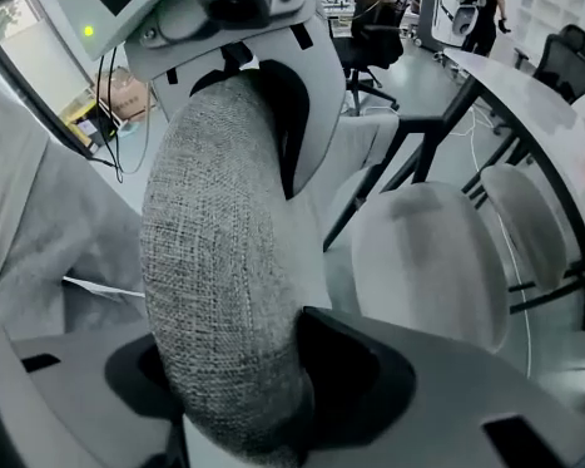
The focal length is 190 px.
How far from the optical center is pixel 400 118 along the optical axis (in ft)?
1.00

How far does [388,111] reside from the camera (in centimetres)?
130.4

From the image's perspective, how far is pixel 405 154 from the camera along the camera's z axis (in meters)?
1.13

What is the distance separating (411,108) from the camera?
1.35 m

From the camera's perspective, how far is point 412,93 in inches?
57.45
